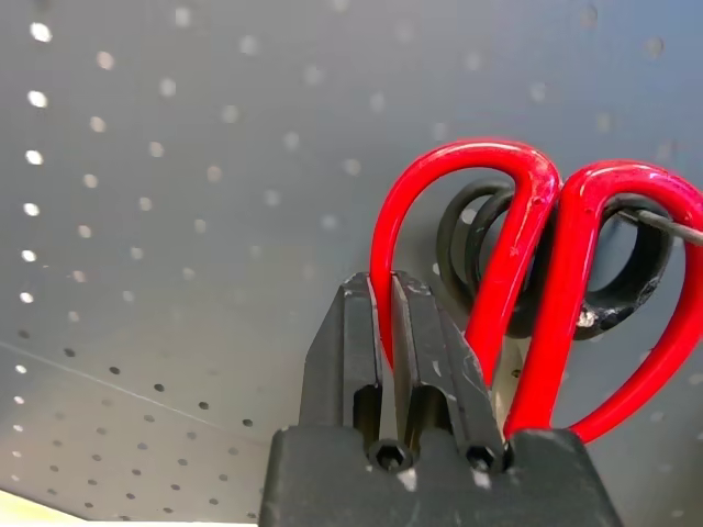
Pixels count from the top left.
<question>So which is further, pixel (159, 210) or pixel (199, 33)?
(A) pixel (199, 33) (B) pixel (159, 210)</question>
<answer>(B) pixel (159, 210)</answer>
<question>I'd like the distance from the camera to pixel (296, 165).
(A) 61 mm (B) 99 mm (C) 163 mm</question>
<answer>(C) 163 mm</answer>
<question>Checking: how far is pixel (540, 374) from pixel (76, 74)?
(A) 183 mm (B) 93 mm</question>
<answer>(A) 183 mm</answer>
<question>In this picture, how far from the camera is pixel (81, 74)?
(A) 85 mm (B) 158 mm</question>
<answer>(B) 158 mm</answer>
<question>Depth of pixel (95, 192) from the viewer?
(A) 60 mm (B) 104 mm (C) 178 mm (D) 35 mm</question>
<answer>(C) 178 mm</answer>
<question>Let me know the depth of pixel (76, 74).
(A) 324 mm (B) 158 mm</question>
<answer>(B) 158 mm</answer>
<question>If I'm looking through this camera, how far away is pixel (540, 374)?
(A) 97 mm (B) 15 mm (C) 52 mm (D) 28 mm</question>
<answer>(A) 97 mm</answer>
